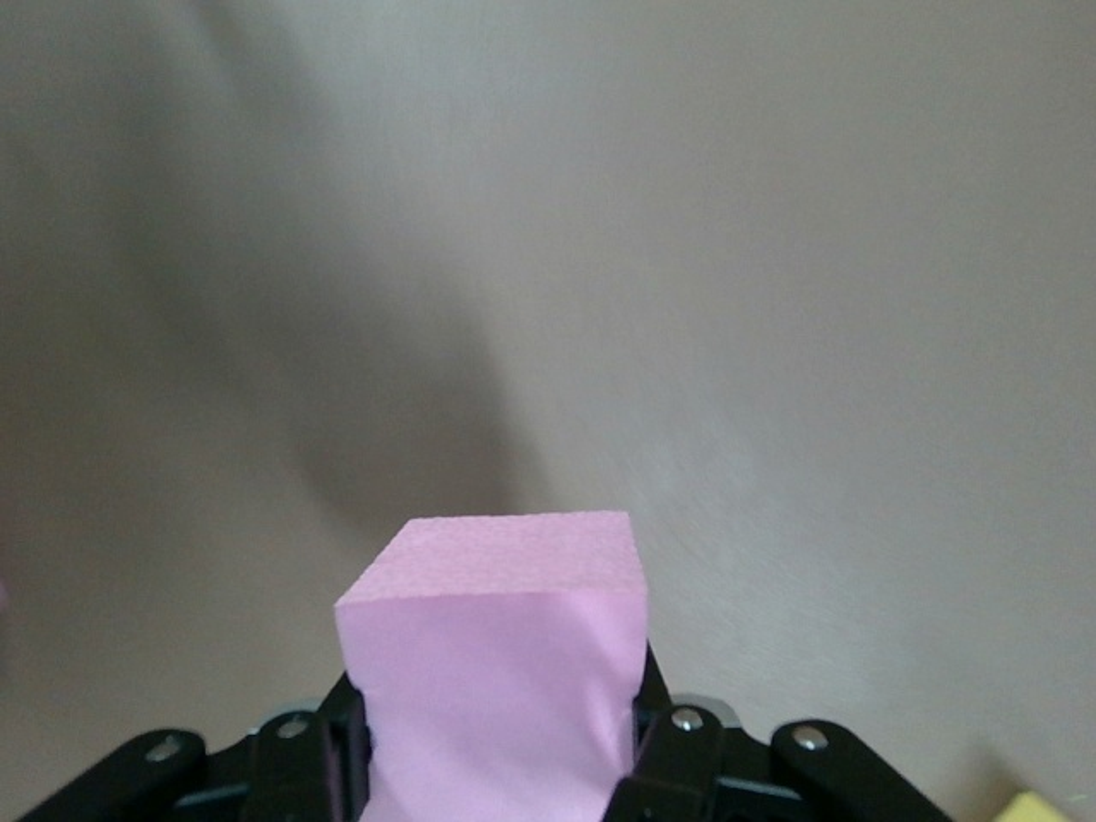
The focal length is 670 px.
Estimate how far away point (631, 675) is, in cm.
12.1
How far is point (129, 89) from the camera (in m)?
0.266
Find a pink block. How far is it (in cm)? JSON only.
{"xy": [492, 632], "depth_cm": 12.0}
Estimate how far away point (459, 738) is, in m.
0.122
